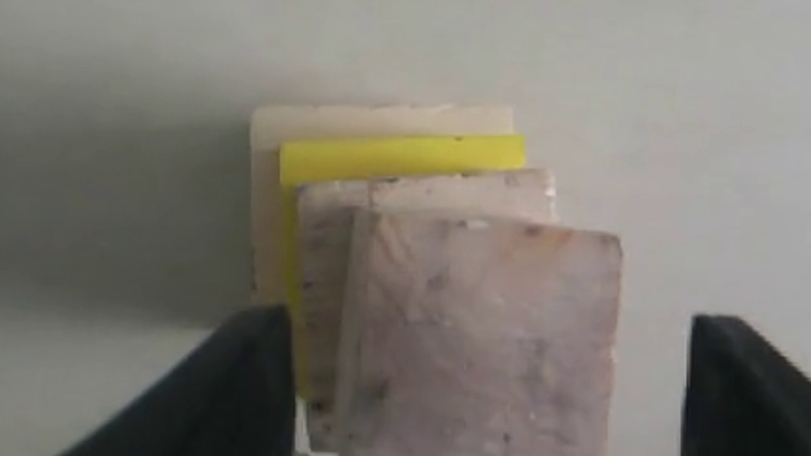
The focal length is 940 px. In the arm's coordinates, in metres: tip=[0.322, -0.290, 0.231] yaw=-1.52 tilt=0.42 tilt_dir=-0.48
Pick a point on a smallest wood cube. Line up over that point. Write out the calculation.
Smallest wood cube: pixel (476, 363)
Going straight down, the gripper lands at: (474, 348)
Offset right in the picture ~ 0.000 m
Offset up in the picture ~ -0.002 m
Picture right, in the arm's axes = (cos(yaw), sin(yaw)) = (cos(-1.52), sin(-1.52)) = (0.051, -0.999)
Picture up, in the arm's axes = (-sin(yaw), cos(yaw)) = (0.999, 0.051)
Move = offset right * picture right + offset up * picture up = 0.000 * (0.051, -0.999) + (-0.002) * (0.999, 0.051) = (-0.002, 0.000) m
Target = tip + move = (0.322, -0.290) + (-0.002, 0.000) = (0.320, -0.290) m
Length of the move = sqrt((-0.002)**2 + 0.000**2) = 0.002 m
Lined up already (within 0.02 m)? 0.002 < 0.02, so yes
